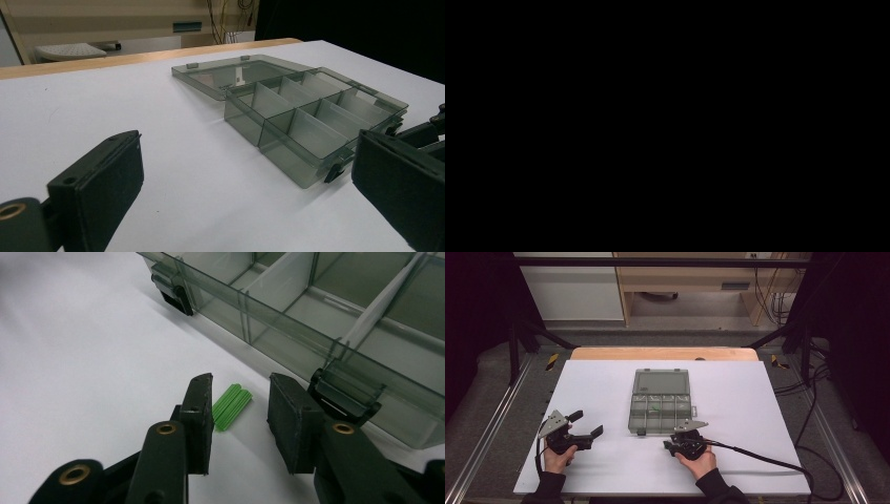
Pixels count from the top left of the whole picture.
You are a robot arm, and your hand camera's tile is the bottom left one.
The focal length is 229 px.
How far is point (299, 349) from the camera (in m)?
0.101
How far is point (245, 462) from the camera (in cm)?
10.7
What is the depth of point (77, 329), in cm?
17.4
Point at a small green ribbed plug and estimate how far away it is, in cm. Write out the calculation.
Location: (231, 408)
Edge pixels: (218, 399), (237, 415)
Size in pixels = √((237 − 218)² + (415 − 399)²) = 25 px
Actual size ≈ 1.3 cm
Depth = focal length × actual size ÷ size in pixels = 229 × 1.3 ÷ 25 = 11.9 cm
